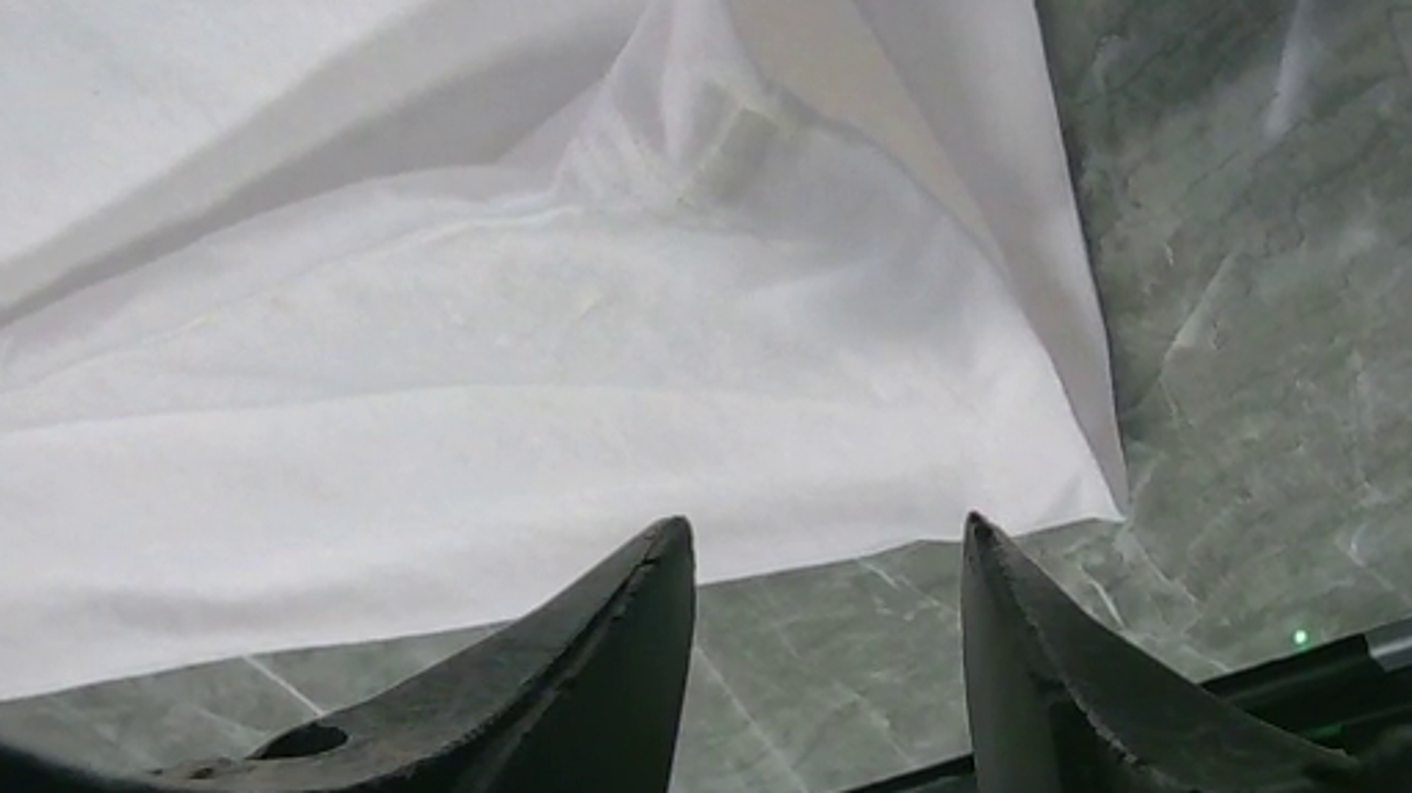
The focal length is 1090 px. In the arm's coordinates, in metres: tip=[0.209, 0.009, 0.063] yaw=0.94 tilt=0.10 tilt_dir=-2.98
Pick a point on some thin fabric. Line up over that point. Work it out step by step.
Thin fabric: pixel (505, 161)
Going straight down, the gripper lands at: (852, 319)
Error right in the picture ≈ -0.054 m
Error up in the picture ≈ 0.026 m
Picture right, in the arm's axes = (cos(yaw), sin(yaw)) = (cos(0.94), sin(0.94)) = (0.590, 0.808)
Picture up, in the arm's axes = (-sin(yaw), cos(yaw)) = (-0.808, 0.590)
Move = error right × picture right + error up × picture up = -0.054 × (0.590, 0.808) + 0.026 × (-0.808, 0.590) = (-0.053, -0.028) m
Goal = tip + move = (0.209, 0.009) + (-0.053, -0.028) = (0.156, -0.019) m
Length of the move = √((-0.053)² + (-0.028)²) = 0.060 m
Lined up before moving (within 0.02 m)? 0.060 ≥ 0.02, so no
